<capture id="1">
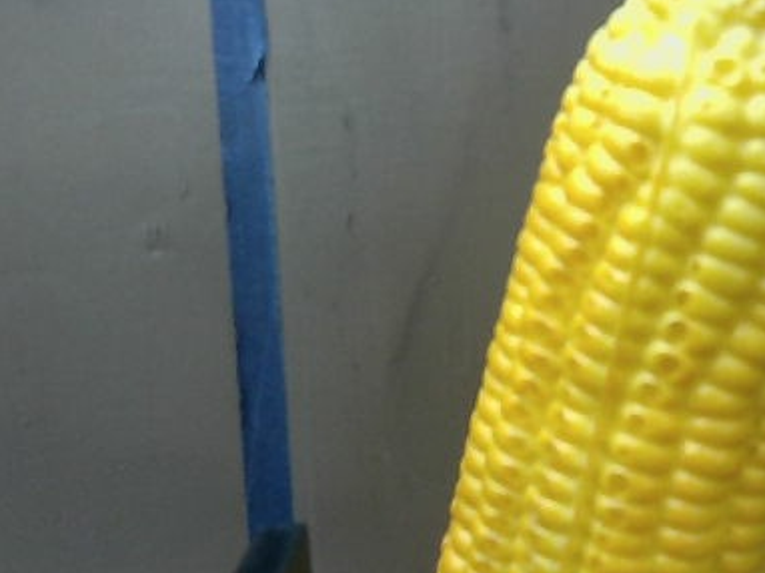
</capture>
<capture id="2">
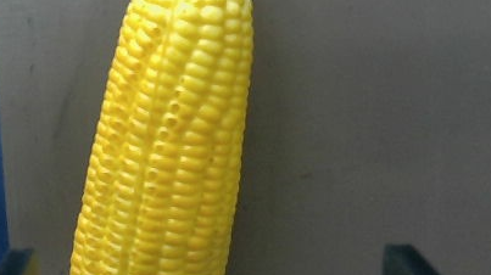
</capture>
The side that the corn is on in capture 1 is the right.
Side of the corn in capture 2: left.
